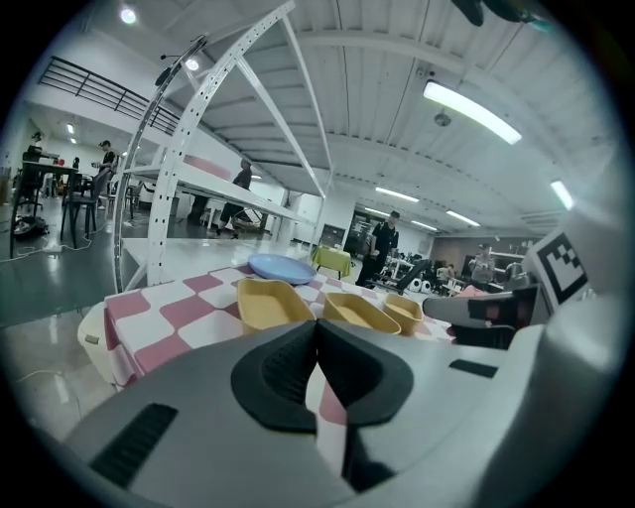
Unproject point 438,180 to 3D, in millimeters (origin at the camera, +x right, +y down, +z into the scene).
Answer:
(2891, -1635, 2760)

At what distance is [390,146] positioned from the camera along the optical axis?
2.36 metres

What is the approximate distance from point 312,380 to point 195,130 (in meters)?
6.37

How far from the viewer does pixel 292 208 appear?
2.25 m

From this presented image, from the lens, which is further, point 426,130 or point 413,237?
point 413,237

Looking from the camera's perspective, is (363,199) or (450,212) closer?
(450,212)

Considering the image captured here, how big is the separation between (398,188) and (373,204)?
1326 mm

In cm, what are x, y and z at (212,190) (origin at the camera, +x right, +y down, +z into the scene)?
(-34.9, -19.8, 43.2)

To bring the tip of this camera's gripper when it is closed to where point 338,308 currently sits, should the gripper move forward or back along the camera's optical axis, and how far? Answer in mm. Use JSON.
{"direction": "forward", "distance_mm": 255}

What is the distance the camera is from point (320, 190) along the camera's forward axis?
177.9 cm

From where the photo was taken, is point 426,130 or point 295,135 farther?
point 426,130

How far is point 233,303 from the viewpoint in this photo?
0.27m

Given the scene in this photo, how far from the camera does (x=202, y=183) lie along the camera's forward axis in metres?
0.37

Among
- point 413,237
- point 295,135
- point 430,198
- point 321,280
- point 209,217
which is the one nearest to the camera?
point 321,280

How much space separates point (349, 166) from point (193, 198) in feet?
13.70

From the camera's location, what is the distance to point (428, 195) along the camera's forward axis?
3738 mm

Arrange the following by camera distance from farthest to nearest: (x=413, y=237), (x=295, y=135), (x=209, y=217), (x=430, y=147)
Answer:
(x=413, y=237)
(x=209, y=217)
(x=430, y=147)
(x=295, y=135)

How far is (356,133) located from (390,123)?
0.70 meters

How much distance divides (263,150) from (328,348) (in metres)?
1.32

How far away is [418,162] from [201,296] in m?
3.48

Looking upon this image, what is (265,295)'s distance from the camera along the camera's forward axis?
1.077 ft

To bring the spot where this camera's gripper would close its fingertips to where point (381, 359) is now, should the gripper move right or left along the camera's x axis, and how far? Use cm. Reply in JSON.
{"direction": "right", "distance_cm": 2.0}

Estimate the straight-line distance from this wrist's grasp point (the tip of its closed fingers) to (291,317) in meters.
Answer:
0.20

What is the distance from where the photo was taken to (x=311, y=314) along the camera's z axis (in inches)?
9.68

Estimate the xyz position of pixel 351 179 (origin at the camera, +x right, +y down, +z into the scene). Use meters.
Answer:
(1.148, -2.229, 4.423)

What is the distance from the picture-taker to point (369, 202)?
531.6cm

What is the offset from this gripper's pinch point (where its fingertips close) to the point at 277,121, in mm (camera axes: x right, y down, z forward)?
(-192, -672, 472)
